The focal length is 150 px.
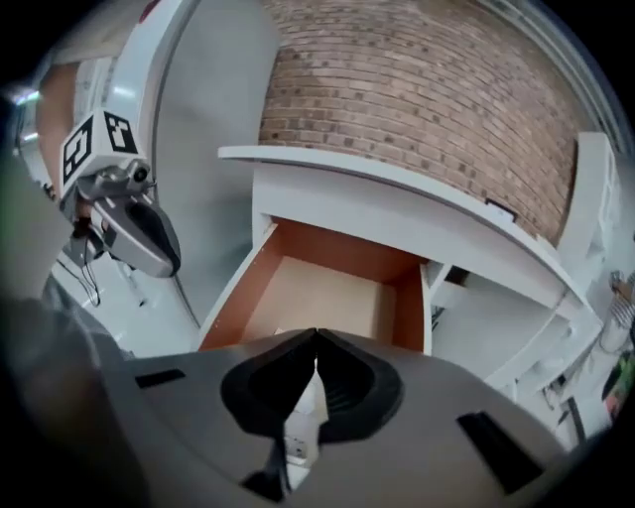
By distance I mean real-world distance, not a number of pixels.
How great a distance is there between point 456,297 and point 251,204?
1.180 metres

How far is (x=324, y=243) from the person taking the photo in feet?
0.938

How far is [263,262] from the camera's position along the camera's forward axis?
0.266 meters

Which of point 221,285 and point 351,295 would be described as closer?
point 351,295

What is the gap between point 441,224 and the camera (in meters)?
0.166

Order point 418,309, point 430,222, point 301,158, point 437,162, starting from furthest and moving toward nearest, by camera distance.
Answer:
point 437,162, point 418,309, point 430,222, point 301,158

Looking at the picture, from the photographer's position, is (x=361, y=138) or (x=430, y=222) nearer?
(x=430, y=222)

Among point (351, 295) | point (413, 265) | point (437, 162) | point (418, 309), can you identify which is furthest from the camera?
point (437, 162)

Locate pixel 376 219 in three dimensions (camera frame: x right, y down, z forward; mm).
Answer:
(75, -47, 188)

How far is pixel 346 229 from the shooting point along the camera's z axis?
206 millimetres

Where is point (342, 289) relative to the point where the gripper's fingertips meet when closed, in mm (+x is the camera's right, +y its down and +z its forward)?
(56, 21, 209)

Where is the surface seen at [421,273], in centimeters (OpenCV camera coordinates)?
(17.5, 3.2, 23.0)

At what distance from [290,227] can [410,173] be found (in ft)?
0.716

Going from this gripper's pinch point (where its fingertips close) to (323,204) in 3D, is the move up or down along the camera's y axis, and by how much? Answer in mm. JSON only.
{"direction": "up", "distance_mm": 122}

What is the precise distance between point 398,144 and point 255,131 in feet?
2.111

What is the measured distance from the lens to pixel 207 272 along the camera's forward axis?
1.880 feet

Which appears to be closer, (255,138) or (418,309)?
(418,309)

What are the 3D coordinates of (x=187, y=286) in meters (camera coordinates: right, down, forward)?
(-0.535, 0.125, 0.478)

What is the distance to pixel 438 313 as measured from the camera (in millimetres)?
702

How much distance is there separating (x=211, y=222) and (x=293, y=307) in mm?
505

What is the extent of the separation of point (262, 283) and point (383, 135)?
73.8 cm

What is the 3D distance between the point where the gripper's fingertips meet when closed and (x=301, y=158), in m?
0.148

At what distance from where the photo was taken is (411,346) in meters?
0.186

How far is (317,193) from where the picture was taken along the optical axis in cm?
19.3

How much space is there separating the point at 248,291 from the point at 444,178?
0.865 m

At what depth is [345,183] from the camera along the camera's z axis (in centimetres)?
17.6

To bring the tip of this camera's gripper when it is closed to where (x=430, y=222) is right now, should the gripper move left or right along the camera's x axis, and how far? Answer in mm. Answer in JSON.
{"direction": "right", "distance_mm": 152}
